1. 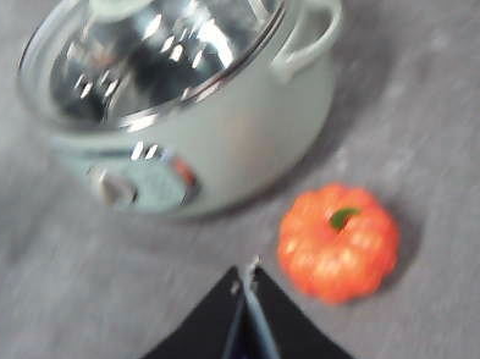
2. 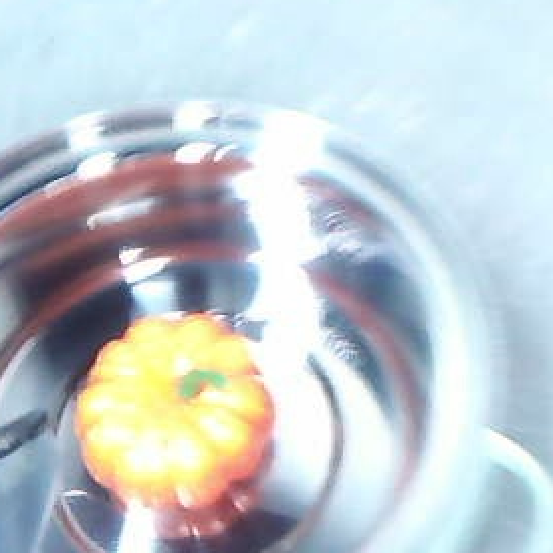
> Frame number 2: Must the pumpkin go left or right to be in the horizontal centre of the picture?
right
